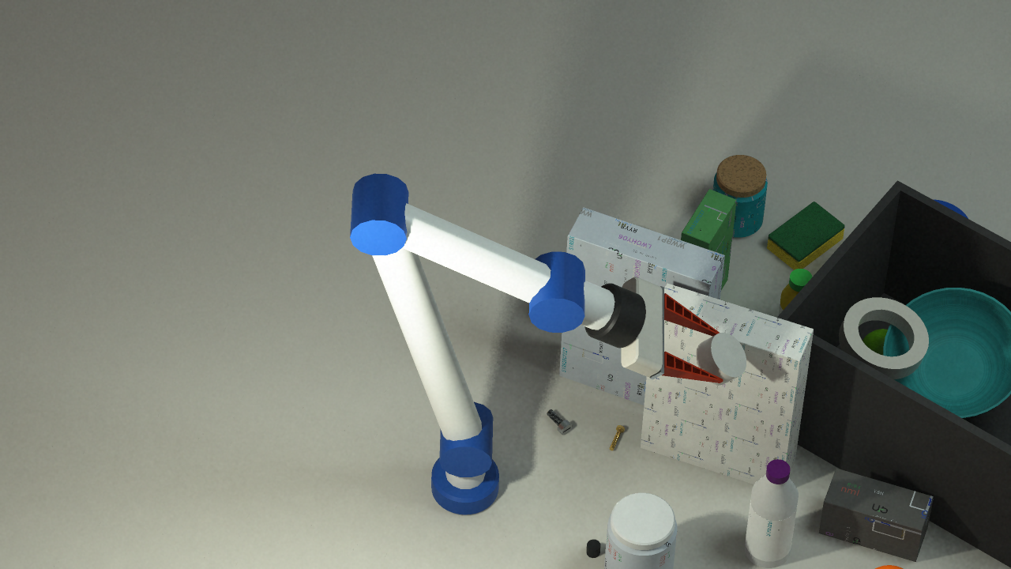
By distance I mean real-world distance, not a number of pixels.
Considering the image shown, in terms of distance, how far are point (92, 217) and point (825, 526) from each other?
3.675ft

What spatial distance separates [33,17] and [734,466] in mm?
1274

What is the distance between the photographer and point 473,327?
519.3 cm

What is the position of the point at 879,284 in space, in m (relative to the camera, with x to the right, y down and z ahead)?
(0.511, -0.001, 5.207)

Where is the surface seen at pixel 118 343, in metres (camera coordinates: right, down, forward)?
(-0.523, 0.080, 5.160)

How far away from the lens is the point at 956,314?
5065 millimetres

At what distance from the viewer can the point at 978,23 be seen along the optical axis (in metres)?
5.57

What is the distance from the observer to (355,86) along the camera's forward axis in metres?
5.46

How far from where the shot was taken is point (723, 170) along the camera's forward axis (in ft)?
17.22

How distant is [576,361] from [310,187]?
500 mm

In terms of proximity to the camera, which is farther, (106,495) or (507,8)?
(507,8)

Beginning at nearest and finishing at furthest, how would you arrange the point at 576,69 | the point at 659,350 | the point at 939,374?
the point at 659,350 → the point at 939,374 → the point at 576,69

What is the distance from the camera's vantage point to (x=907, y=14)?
558.0 centimetres

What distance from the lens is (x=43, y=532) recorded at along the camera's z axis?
16.276 feet

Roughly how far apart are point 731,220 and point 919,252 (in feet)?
0.84

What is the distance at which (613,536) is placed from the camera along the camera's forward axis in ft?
15.89

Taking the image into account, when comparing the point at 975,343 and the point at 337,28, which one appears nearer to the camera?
the point at 975,343
